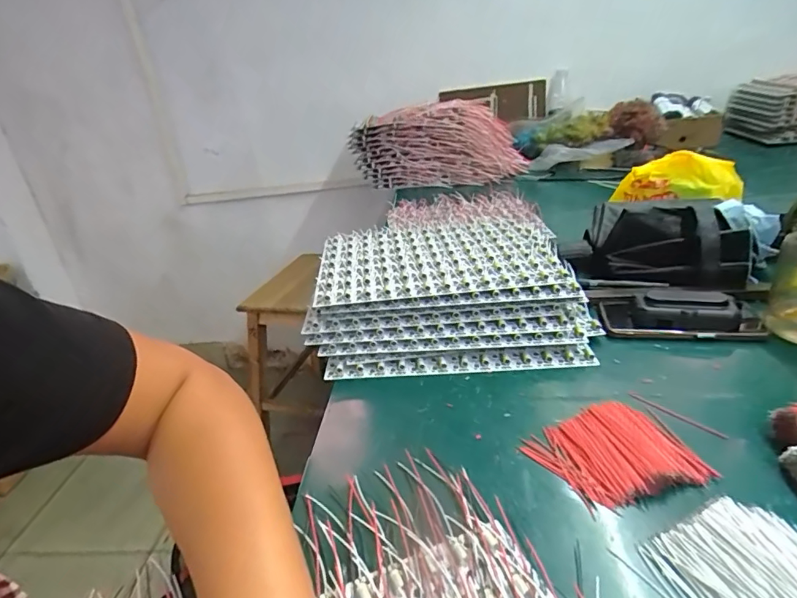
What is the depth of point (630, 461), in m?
0.381
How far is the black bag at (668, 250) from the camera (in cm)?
65.3
